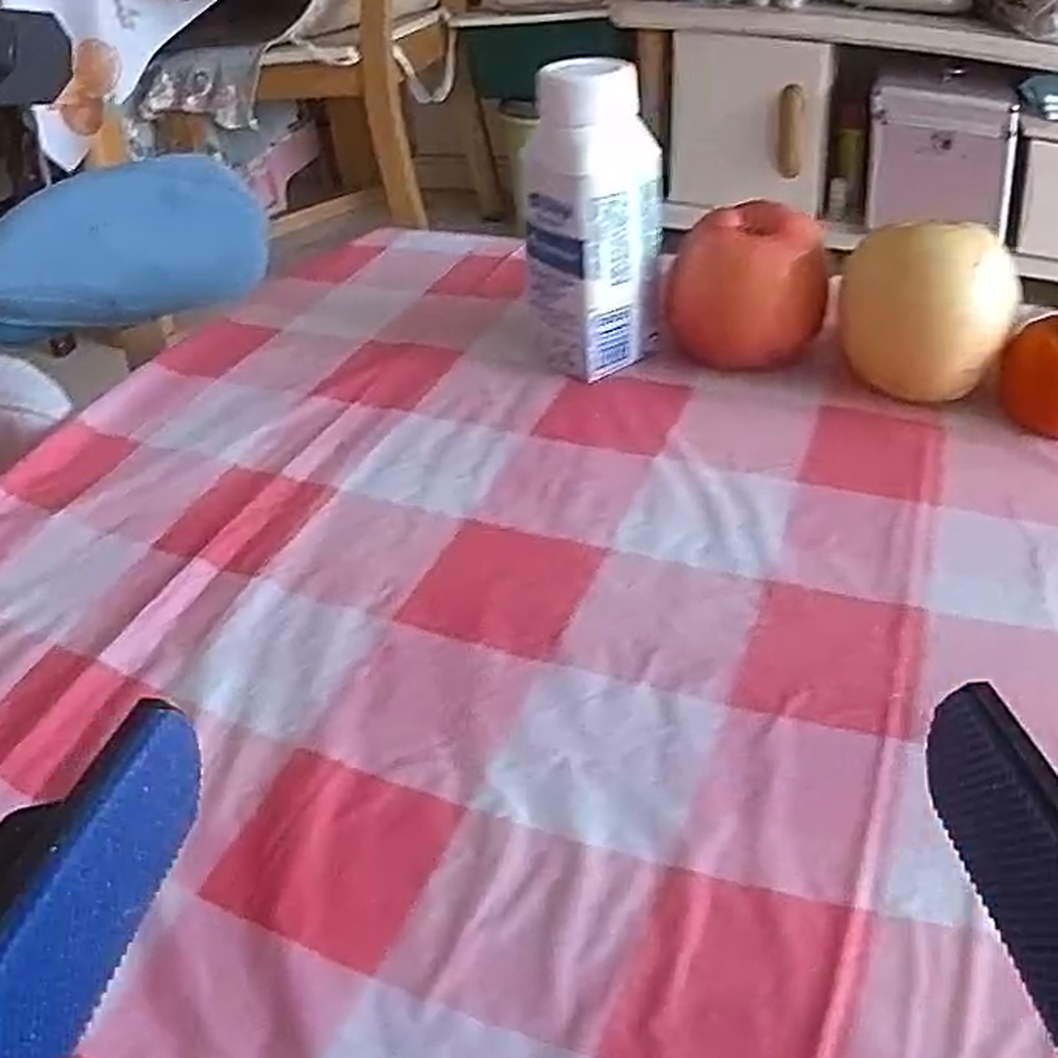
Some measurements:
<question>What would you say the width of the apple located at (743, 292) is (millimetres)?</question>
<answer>72</answer>
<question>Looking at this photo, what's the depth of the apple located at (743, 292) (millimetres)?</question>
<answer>390</answer>
